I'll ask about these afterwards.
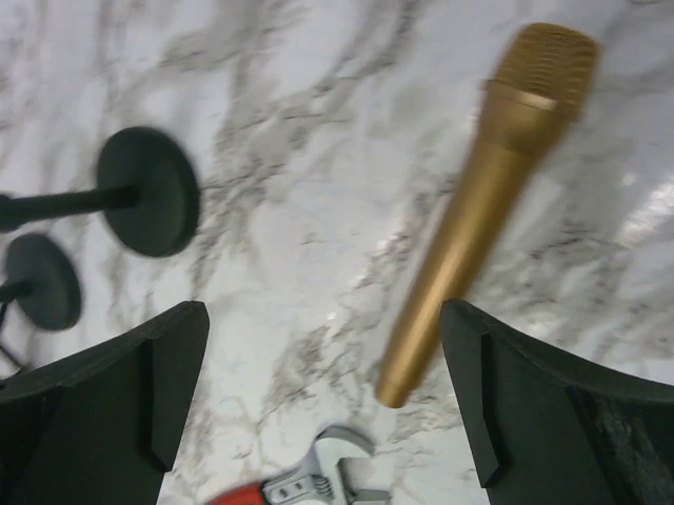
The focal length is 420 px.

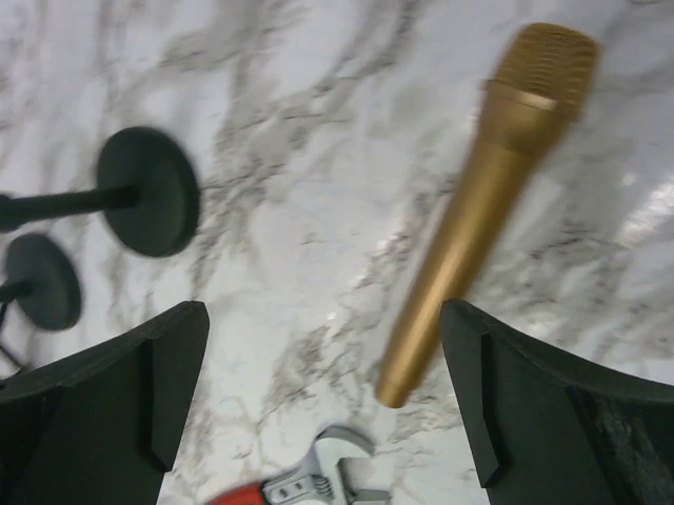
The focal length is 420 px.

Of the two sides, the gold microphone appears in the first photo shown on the right.
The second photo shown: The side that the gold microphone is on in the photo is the right.
